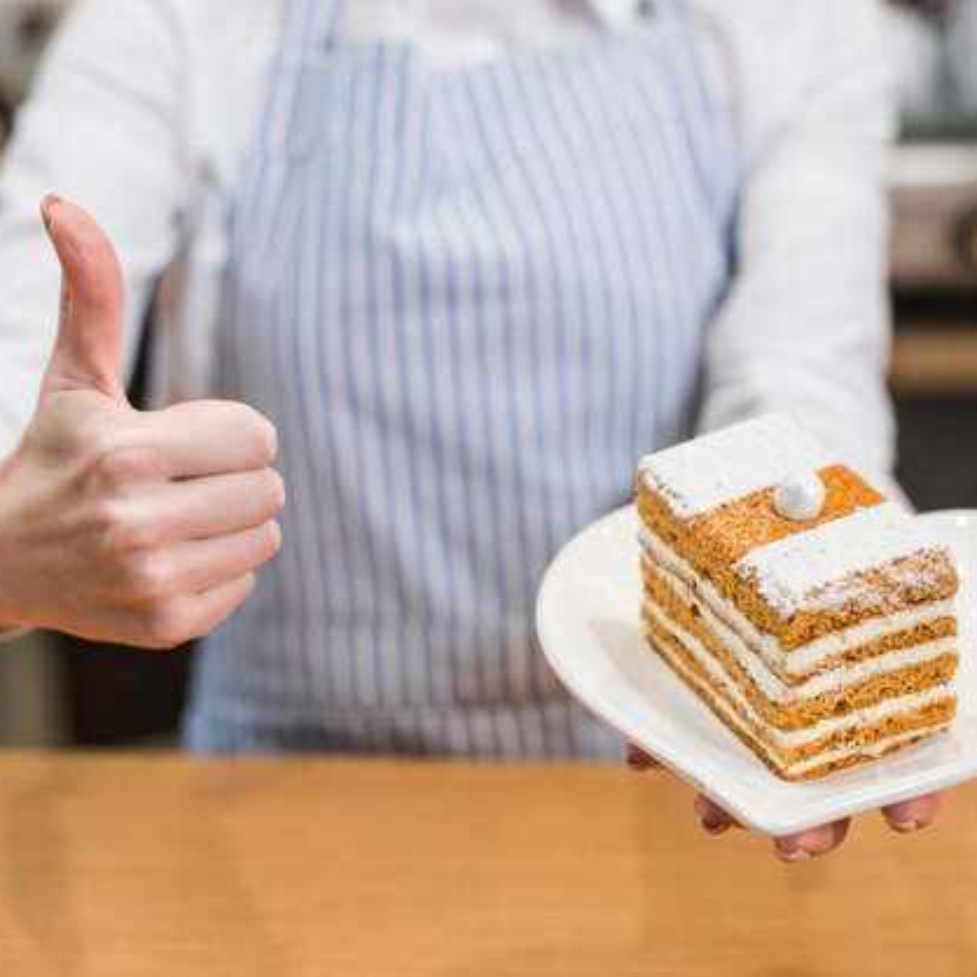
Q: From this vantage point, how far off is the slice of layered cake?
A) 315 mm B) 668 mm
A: B
